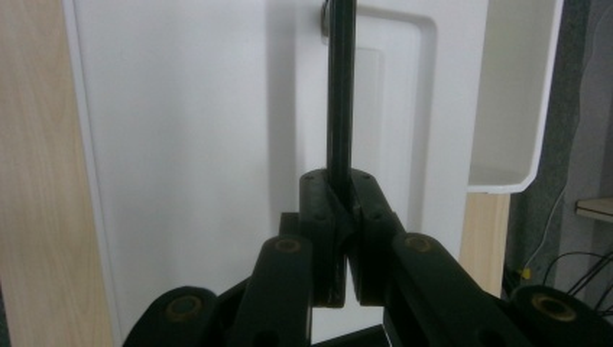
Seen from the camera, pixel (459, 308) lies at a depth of 5.4 centimeters.
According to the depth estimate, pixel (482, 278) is 47.3 centimeters from the camera.
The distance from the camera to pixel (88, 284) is 31.0 centimeters.
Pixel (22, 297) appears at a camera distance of 29.5 centimeters.
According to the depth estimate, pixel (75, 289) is 30.8 centimeters from the camera.
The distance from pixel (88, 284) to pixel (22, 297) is 5.4 centimeters.
